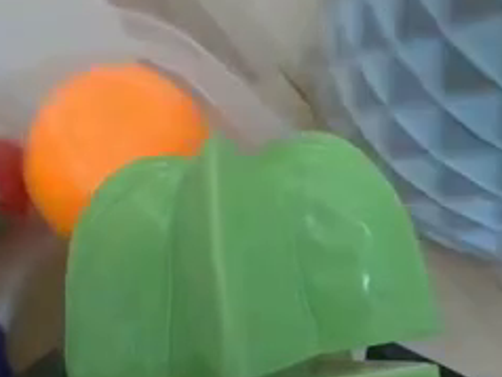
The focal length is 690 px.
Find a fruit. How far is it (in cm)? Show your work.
Pixel: (119, 114)
Endpoints: (29, 182), (177, 86)
Size in the image = √((177 - 29)² + (182 - 86)²) = 176 px
Real size ≈ 4.8 cm
Distance = focal length · real size / size in the image = 690 · 4.8 / 176 = 18.8 cm
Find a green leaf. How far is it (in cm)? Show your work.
Pixel: (249, 270)
Endpoints: (66, 300), (404, 215)
Size in the image = √((404 - 66)² + (300 - 215)²) = 349 px
Real size ≈ 4.6 cm
Distance = focal length · real size / size in the image = 690 · 4.6 / 349 = 9.1 cm
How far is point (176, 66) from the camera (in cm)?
24.0
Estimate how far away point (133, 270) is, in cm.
9.1
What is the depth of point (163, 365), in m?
0.088
